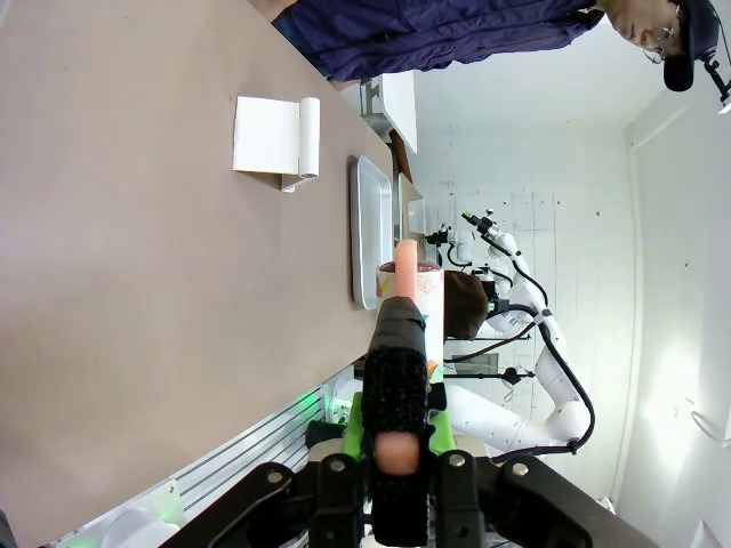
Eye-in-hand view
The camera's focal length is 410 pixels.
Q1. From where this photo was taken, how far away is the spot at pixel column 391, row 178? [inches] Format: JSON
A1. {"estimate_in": 50.8}

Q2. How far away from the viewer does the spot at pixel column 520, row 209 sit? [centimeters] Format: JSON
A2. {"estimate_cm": 369.7}

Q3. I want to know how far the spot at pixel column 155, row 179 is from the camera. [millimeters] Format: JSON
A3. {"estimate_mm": 364}

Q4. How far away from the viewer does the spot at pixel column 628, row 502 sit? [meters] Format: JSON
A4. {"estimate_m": 3.063}

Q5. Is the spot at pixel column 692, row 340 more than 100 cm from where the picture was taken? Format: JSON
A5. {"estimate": true}

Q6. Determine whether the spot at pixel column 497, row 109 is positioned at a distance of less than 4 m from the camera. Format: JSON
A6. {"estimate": true}

